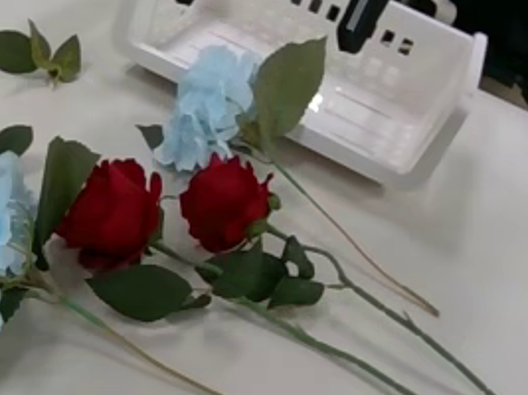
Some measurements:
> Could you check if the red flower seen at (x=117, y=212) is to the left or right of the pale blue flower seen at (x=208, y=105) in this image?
Left
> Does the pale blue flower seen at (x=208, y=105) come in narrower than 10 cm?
Yes
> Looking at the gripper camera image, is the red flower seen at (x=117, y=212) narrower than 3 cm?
No
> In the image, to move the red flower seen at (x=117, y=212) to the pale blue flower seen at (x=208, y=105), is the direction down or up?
Up
